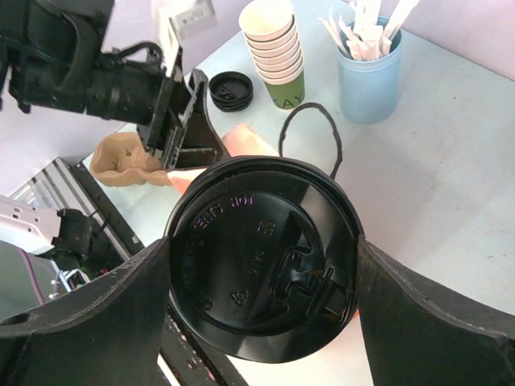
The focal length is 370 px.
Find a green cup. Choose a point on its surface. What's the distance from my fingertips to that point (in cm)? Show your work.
Where the fingertips would meet: at (263, 245), depth ≈ 14.9 cm
Green cup: at (286, 86), depth ≈ 67.8 cm
Ahead = object depth − fingertip depth = 67.8 − 14.9 = 52.9 cm
Right of the fingertips ≈ 3.6 cm
Down from the fingertips ≈ -23.3 cm
Total distance = √(ahead² + right² + down²) = √(52.9² + 3.6² + (-23.3)²) = 57.9 cm
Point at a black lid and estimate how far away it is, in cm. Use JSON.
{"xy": [231, 84], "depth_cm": 79.1}
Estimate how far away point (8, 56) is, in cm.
27.7
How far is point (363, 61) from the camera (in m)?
0.568
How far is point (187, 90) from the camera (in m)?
0.343
